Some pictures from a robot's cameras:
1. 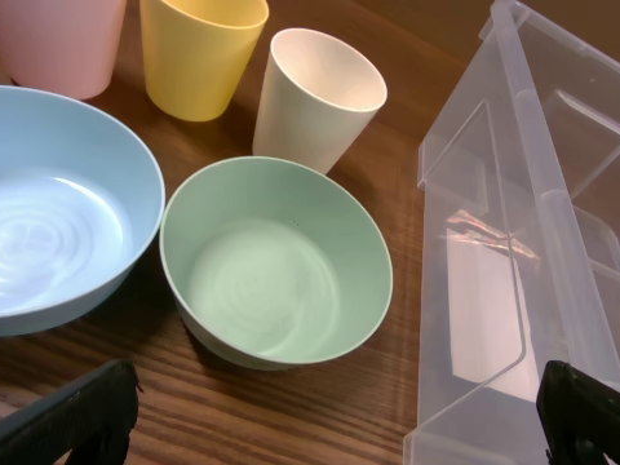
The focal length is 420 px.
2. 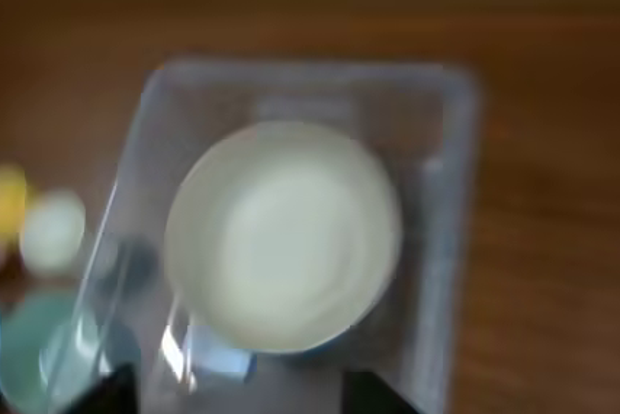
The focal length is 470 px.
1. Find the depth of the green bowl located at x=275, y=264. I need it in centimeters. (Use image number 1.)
The camera is separated from the green bowl located at x=275, y=264 by 25.0 cm.
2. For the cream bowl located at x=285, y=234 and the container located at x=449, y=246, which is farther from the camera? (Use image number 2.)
Seen from the camera, of the cream bowl located at x=285, y=234 and the container located at x=449, y=246 the further one is the cream bowl.
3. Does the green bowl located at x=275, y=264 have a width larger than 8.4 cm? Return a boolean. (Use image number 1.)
true
